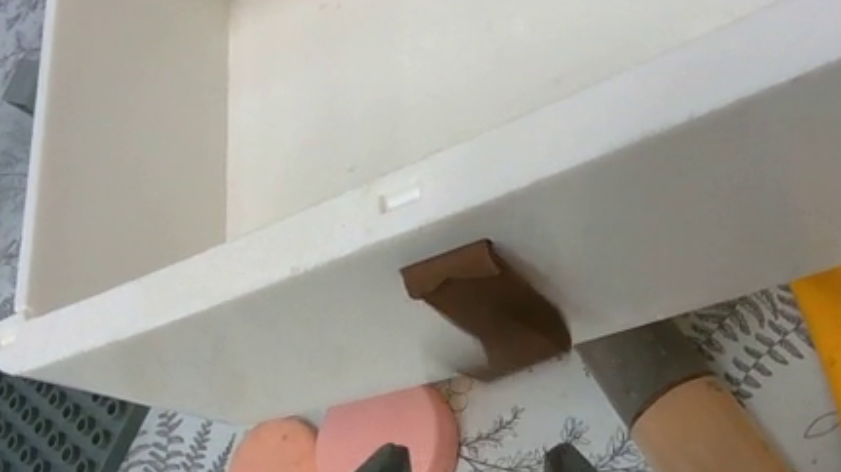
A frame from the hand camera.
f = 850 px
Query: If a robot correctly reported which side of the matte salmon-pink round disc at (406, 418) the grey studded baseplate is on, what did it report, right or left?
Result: left
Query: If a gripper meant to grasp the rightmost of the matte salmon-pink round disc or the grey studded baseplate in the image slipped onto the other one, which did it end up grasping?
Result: the grey studded baseplate
